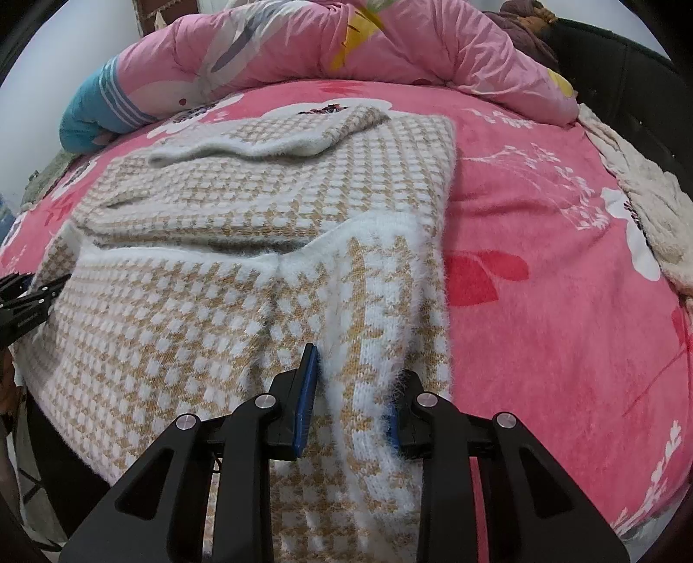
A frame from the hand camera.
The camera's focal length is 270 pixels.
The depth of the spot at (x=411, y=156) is 180 mm.
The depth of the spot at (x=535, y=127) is 323 mm.
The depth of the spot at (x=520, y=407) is 109 mm.
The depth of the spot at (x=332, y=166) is 181 mm.
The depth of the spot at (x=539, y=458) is 45 mm.
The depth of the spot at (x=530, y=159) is 244 mm.
